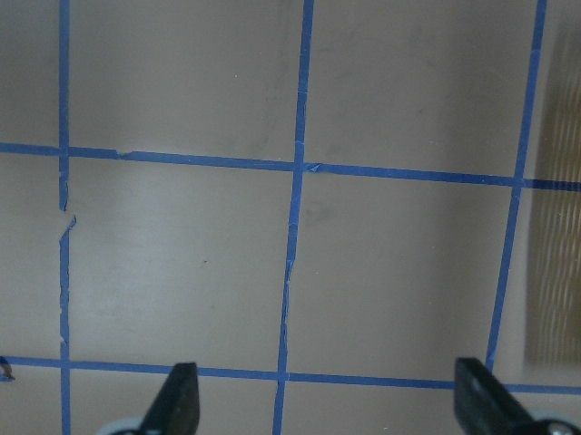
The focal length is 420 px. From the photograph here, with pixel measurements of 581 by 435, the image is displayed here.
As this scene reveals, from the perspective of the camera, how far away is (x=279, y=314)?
47.2 centimetres

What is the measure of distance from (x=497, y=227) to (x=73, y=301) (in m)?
0.472

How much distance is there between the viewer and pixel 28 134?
435 millimetres

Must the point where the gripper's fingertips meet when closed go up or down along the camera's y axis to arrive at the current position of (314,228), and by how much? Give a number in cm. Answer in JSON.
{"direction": "up", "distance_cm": 4.5}

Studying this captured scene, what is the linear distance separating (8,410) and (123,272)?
0.719 ft

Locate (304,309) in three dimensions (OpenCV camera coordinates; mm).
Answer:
(14, 103, 472)

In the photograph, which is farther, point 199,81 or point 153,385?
point 153,385

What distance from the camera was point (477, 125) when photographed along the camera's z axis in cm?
44.4

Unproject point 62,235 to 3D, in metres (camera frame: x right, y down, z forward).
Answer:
(-0.247, 0.019, 0.452)

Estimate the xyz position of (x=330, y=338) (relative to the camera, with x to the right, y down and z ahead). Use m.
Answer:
(0.044, 0.137, 0.478)

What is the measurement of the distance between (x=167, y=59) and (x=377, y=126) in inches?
8.85

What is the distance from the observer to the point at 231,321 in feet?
1.549

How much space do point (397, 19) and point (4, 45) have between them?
1.298 ft

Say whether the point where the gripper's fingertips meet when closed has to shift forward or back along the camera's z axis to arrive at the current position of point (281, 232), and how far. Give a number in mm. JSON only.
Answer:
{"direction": "forward", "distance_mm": 297}

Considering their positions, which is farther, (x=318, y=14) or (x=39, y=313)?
(x=39, y=313)

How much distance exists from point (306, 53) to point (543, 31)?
0.803ft

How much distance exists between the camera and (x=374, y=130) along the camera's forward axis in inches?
17.43

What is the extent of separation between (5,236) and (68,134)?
0.132m

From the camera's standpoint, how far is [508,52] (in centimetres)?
43.3

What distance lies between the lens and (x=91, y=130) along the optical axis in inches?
17.15

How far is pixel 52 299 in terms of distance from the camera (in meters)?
0.463

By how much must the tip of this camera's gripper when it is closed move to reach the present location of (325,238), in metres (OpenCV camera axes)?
(0.024, -0.034, 0.300)

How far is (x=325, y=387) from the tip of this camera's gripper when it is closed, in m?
0.357

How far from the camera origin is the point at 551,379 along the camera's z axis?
493 millimetres

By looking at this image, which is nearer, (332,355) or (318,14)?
(318,14)
